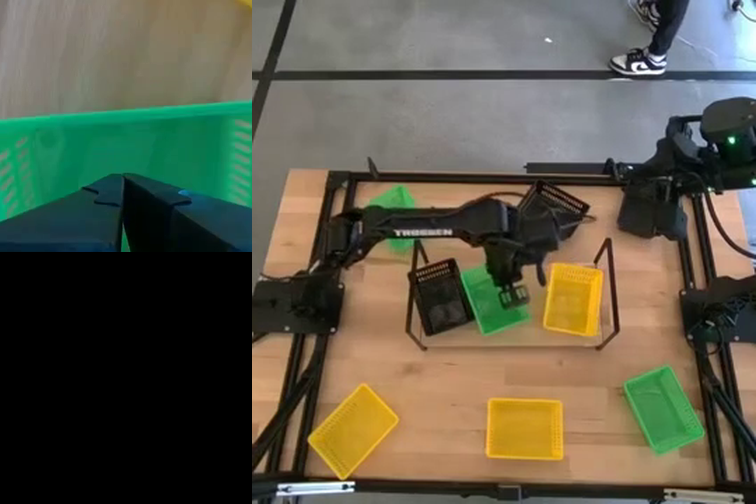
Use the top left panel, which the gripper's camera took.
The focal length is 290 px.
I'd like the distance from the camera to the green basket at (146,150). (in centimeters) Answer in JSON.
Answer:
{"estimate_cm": 23.2}
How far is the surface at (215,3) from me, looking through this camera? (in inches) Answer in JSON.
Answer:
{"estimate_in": 9.6}
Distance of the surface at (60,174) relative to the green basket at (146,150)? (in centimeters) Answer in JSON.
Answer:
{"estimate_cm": 7.2}
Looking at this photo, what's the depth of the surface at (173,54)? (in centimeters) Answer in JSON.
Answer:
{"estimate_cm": 24.4}
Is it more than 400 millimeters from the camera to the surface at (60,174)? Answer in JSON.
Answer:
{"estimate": false}
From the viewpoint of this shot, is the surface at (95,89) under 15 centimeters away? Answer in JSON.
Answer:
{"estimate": false}
